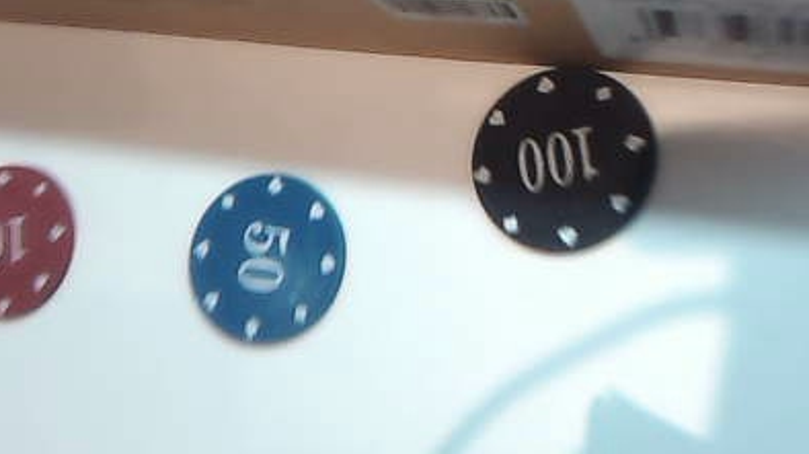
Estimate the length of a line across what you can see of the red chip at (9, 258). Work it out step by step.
True size ≈ 3.8 cm
Opposite edges: (9, 165), (9, 319)
Size in the image = 319 - 165 = 154 px
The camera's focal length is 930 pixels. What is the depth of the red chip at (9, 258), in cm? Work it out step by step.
Distance = focal length × true size / size in the image = 930 × 3.8 / 154 = 22.9 cm
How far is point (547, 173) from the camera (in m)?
0.188
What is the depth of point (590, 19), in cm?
15.9
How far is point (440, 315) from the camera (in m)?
0.193
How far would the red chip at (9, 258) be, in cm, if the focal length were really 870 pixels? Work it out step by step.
Distance = focal length × true size / size in the image = 870 × 3.8 / 154 = 21.5 cm
